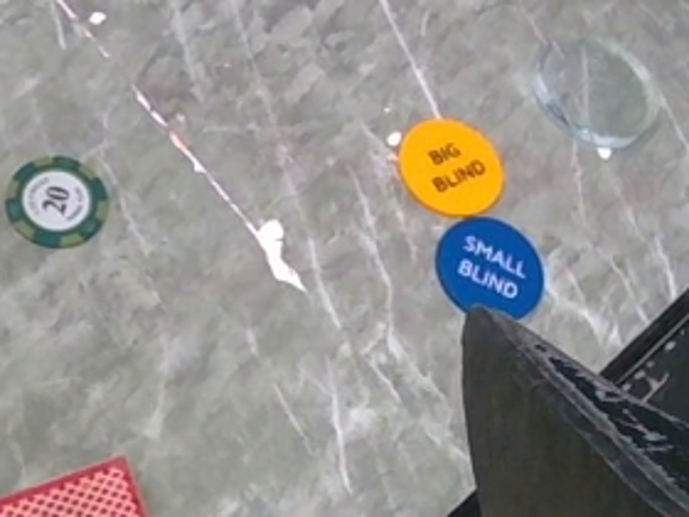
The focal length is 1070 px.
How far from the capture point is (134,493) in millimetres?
357

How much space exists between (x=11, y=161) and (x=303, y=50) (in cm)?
14.6

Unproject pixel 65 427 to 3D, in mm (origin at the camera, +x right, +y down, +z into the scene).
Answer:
(-101, 60, 379)

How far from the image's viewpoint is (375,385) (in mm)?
426

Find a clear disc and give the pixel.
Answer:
[594, 92]

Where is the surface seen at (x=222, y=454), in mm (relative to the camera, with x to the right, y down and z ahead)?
(-46, 72, 394)

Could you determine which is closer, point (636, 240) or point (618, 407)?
point (618, 407)

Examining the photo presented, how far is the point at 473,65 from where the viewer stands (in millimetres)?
513

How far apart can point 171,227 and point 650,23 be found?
289 mm

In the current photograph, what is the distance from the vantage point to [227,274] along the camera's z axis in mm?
426

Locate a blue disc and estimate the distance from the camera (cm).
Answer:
(488, 267), 46.3 cm

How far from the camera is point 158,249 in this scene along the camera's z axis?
1.379ft

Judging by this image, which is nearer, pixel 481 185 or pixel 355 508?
pixel 355 508

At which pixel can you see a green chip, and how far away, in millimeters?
(57, 200), 414 millimeters

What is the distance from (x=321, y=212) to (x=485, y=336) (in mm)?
315

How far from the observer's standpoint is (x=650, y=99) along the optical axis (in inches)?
21.14

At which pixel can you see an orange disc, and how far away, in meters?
(446,166), 0.478 meters

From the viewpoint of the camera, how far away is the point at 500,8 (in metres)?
0.535

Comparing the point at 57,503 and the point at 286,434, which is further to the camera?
the point at 286,434

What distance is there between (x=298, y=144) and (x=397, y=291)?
3.06 inches

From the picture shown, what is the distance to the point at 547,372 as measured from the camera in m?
0.114
